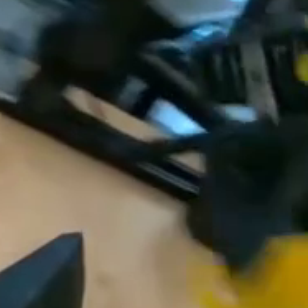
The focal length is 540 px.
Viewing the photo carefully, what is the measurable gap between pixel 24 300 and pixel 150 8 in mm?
914

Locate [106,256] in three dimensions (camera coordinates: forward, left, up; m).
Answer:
(0.573, 0.051, -0.110)

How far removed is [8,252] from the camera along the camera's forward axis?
49.3cm

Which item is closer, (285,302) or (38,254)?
(38,254)

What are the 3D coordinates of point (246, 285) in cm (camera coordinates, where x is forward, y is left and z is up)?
(20.5, -3.6, -5.1)

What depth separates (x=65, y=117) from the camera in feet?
2.34

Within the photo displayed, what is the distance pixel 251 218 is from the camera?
8.64 inches

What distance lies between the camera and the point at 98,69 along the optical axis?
0.65 meters

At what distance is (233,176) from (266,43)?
2.54 inches

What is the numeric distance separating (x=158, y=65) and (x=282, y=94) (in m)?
0.73

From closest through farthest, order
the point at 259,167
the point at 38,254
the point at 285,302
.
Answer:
the point at 38,254
the point at 285,302
the point at 259,167

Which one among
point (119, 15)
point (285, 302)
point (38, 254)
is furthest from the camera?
point (119, 15)

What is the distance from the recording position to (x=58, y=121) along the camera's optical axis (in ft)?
2.29

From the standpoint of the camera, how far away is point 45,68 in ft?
2.19

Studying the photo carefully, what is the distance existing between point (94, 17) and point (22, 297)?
565 mm

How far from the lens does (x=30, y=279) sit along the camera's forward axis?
83 millimetres

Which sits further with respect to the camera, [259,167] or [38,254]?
[259,167]

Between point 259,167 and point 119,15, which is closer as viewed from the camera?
point 259,167

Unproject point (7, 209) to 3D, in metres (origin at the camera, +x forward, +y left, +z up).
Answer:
(0.537, 0.147, -0.057)

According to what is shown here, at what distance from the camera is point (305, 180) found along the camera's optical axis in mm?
234

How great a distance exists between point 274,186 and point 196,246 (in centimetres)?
48.5

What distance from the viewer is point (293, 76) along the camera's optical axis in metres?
0.25
